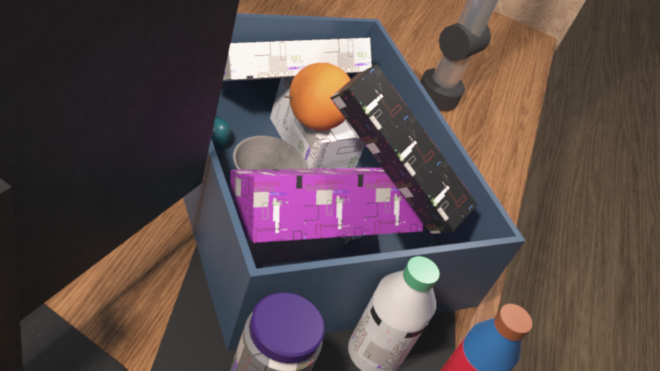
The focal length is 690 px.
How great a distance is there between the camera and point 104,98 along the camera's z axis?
461 mm

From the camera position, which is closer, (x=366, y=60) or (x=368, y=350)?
(x=368, y=350)

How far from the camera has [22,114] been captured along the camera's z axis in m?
0.400

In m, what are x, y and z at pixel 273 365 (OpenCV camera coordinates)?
(-0.045, 0.145, 0.553)

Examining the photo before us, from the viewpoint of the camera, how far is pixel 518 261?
79.16 inches

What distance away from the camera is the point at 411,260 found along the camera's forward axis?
623 millimetres

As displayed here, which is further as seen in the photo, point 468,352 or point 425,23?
point 425,23

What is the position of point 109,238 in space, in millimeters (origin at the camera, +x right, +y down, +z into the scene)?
(-186, 44, 580)

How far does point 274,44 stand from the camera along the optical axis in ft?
2.648

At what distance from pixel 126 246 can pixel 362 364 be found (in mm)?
273

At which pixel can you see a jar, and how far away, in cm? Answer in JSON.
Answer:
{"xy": [281, 336], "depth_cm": 55.3}

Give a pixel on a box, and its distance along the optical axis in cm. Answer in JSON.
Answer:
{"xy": [404, 150], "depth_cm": 69.4}

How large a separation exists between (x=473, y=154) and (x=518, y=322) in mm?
435

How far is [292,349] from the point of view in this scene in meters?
0.547

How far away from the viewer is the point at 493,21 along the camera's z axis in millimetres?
1315

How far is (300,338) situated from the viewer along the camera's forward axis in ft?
1.826

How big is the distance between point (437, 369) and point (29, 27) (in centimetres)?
52.4

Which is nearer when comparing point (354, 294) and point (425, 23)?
point (354, 294)

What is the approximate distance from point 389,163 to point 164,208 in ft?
0.757
